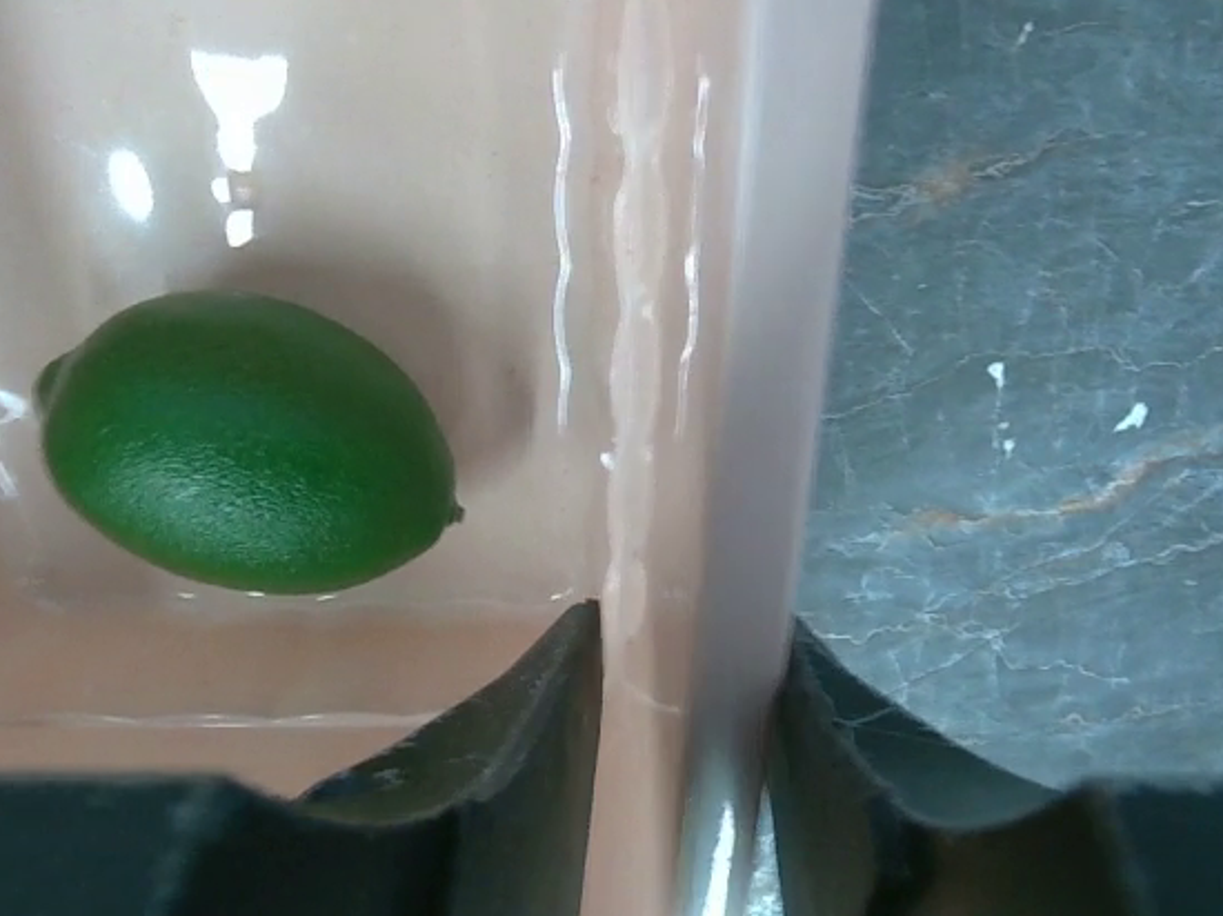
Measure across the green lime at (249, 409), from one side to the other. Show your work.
Real size: about 5.9 cm
Opposite edges: (249, 294), (249, 592)
Apparent size = 592 - 294 = 298 px
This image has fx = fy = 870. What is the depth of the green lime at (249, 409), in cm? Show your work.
Distance from the camera = focal length * real size / apparent size = 870 * 5.9 / 298 = 17.2 cm
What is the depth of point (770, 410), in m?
0.100
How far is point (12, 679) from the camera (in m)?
0.214
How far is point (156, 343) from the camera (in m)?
0.159
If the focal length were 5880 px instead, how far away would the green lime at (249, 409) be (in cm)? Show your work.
Distance from the camera = focal length * real size / apparent size = 5880 * 5.9 / 298 = 116.4 cm
